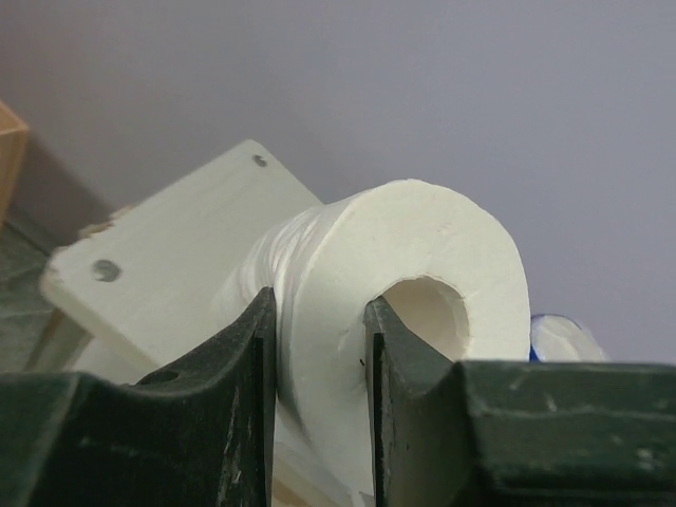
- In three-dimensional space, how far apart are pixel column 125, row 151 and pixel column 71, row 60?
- ~9.4 cm
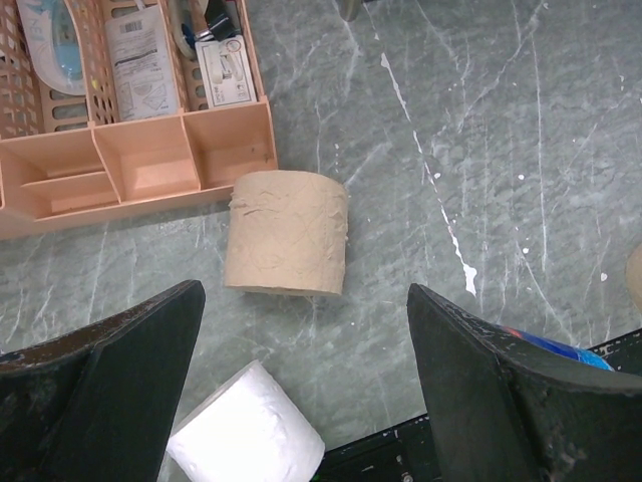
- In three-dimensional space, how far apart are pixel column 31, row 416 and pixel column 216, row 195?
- ~37.5 cm
